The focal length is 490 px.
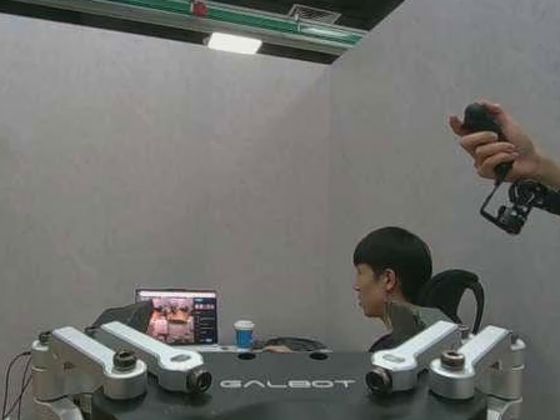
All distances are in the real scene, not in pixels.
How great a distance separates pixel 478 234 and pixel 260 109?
1.30 meters

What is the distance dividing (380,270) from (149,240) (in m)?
1.19

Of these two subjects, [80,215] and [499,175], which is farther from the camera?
[80,215]

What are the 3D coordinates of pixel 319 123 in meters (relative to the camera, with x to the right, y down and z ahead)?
(0.204, -0.459, 2.583)

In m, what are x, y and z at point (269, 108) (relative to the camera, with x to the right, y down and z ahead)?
(-0.057, -0.522, 2.494)

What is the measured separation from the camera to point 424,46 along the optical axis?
6.119ft

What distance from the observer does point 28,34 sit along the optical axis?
211.6cm

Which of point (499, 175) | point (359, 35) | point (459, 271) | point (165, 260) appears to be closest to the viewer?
point (499, 175)

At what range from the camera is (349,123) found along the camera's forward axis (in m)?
2.40

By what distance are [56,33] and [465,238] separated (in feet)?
6.26

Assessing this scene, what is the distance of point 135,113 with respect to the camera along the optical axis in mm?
2254

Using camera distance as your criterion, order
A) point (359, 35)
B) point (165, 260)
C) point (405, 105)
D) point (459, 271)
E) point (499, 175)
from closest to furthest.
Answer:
point (499, 175) < point (459, 271) < point (405, 105) < point (165, 260) < point (359, 35)

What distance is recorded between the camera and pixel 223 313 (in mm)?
2308

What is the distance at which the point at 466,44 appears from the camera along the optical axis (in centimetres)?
164.3

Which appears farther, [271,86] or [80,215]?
[271,86]

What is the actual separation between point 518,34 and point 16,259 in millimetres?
2033

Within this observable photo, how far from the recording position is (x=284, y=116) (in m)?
2.52

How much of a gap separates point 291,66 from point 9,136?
4.572 ft

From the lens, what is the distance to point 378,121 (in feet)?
7.04

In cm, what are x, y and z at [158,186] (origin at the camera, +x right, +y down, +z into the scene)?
(-57.1, -10.9, 225.8)

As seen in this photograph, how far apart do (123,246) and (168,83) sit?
812 millimetres

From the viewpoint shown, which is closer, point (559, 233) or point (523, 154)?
point (523, 154)

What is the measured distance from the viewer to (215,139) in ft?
7.80
